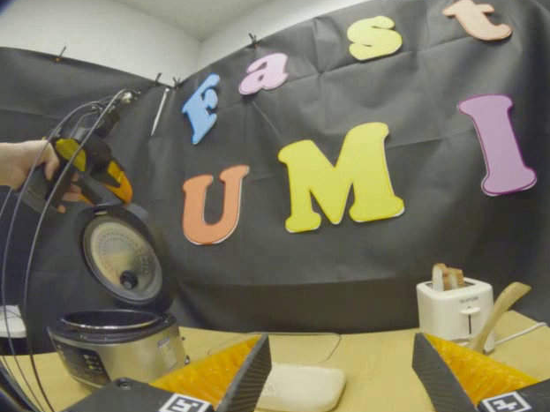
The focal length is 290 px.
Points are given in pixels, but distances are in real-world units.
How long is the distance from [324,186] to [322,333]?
489 millimetres

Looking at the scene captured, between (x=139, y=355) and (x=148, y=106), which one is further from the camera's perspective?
(x=148, y=106)

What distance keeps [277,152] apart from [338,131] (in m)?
0.223

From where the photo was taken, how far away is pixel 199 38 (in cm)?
249.1

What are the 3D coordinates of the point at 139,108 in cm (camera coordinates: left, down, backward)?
(75.9, -60.5, -137.7)

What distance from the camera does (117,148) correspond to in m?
1.251

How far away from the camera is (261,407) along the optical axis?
34.5cm

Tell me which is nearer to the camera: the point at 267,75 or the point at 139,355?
the point at 139,355

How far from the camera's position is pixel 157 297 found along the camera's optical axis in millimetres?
527

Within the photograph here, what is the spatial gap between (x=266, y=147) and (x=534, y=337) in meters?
0.989

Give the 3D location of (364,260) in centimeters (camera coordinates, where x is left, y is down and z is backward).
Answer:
(-23.3, 16.2, -72.7)

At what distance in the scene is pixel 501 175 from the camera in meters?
0.548

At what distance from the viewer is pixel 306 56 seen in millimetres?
1025

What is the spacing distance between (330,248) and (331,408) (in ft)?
1.700

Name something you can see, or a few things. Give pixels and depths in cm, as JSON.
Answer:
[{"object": "white toaster", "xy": [455, 309], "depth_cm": 38.7}, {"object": "wooden spoon", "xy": [500, 308], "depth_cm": 24.9}, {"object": "rice cooker", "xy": [116, 345], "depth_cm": 34.1}, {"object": "white shallow dish", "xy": [301, 388], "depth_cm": 36.2}]

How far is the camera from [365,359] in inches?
19.88

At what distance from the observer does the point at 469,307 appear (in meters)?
0.374

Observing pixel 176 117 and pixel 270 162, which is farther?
pixel 176 117
